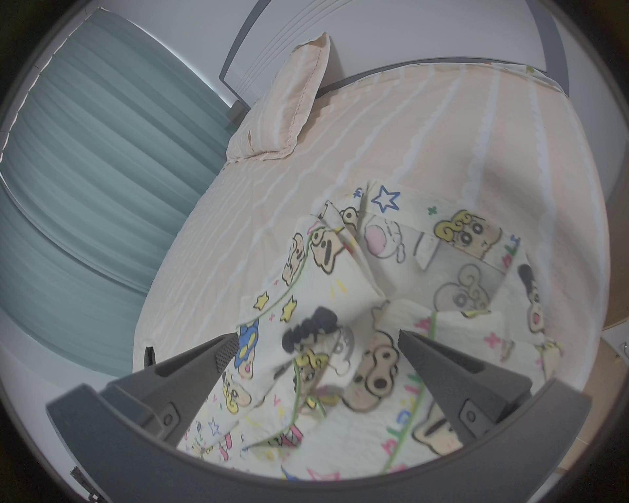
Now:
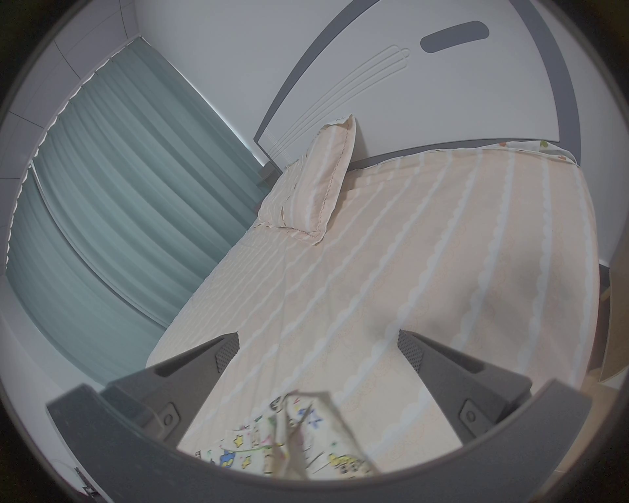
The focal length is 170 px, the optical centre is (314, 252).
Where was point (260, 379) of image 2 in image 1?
[226, 303]
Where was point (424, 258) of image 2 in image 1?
[407, 140]
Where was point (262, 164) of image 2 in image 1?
[230, 105]
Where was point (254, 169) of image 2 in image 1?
[221, 111]
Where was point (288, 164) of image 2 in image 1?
[257, 98]
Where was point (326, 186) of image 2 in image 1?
[297, 101]
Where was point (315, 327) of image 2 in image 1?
[284, 229]
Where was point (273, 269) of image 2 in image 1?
[241, 194]
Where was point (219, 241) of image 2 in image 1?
[190, 194]
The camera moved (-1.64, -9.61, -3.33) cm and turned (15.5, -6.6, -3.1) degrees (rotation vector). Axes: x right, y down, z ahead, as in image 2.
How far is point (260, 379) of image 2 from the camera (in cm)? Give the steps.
Match in image 1: (226, 303)
Lens distortion: too large to triangulate
Depth by eye: about 25.7 cm
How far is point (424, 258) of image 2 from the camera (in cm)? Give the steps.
Match in image 1: (407, 140)
Lens distortion: too large to triangulate
Depth by eye: about 23.0 cm
